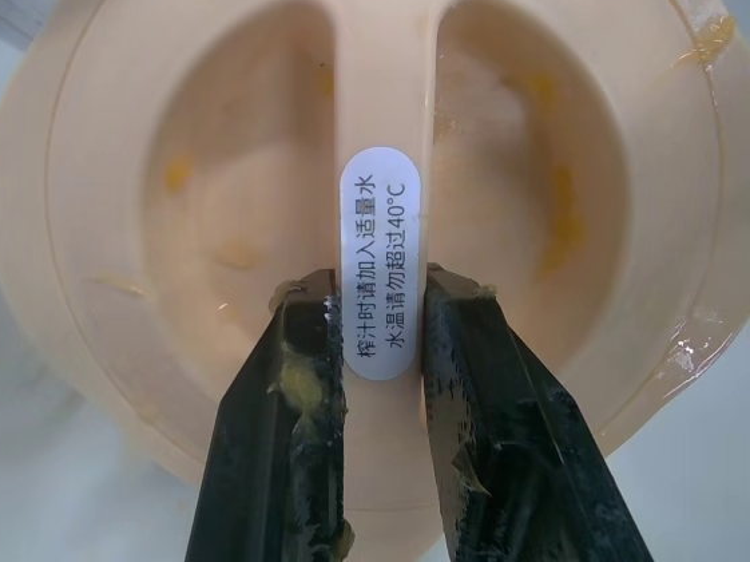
If the camera's axes are x right, y up, z backward, what are the coordinates of the white label relative to the camera, in m?
=> [0.010, -0.003, -0.087]
Taking the camera as the origin, where is the lid? Express it as x, y, z in m along x right, y up, z backward.
=> [-0.027, 0.025, -0.092]
